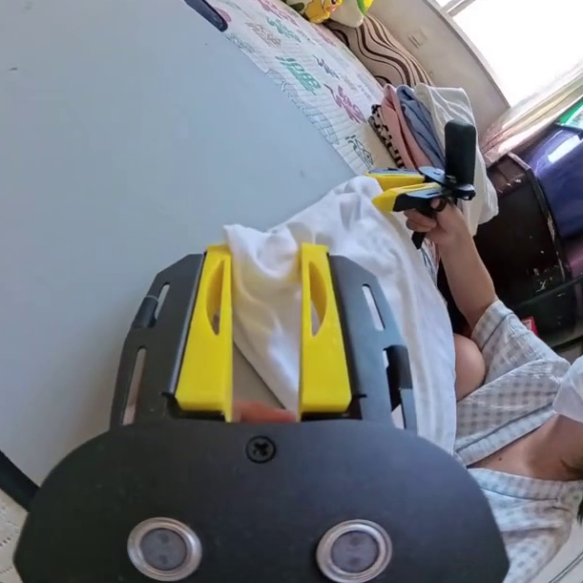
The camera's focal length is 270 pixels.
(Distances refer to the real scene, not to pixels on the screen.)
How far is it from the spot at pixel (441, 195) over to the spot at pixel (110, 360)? Approx. 39.8cm.
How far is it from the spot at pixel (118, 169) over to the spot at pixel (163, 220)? Approx. 5.8cm.
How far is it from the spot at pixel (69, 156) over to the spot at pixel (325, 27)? Approx. 172.2cm.
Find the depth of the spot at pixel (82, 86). Approx. 14.9cm.
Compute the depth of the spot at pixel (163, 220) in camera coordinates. Approx. 18.3cm.
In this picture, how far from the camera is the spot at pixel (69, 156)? Approx. 13.9cm.
